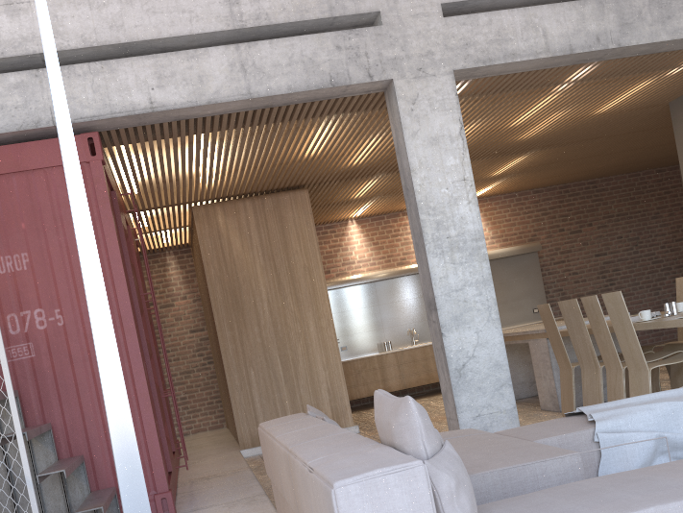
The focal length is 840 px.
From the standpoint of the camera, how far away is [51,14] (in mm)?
6756

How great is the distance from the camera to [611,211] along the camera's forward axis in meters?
16.0

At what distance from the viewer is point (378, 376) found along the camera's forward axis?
13.7 meters

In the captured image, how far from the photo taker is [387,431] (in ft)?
10.5

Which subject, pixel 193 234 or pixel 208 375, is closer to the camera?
pixel 193 234

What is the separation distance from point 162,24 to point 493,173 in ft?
23.8

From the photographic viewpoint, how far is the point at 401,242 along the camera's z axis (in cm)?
1523

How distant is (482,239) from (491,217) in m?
8.61

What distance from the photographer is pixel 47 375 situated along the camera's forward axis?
6502 mm

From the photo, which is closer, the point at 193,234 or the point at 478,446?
the point at 478,446

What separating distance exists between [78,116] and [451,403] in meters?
3.76

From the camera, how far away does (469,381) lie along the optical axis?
6.97 metres

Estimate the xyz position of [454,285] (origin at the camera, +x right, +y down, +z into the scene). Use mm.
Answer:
(946, 248, 7049)

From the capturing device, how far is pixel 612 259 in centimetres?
1592

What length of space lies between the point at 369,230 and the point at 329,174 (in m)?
4.57

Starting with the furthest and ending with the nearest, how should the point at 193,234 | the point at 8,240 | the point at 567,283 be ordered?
1. the point at 567,283
2. the point at 193,234
3. the point at 8,240

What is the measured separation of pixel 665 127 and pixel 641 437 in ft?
27.0

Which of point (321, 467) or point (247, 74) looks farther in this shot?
point (247, 74)

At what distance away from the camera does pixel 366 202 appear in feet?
44.1

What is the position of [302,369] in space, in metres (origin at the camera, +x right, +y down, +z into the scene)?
(-0.50, 1.43, 10.63)

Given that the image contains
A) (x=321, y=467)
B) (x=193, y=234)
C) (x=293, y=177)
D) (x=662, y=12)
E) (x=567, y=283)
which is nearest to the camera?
(x=321, y=467)

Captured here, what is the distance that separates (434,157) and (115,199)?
291 centimetres

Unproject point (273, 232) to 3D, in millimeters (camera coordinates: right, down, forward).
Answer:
(-862, -298, 10798)
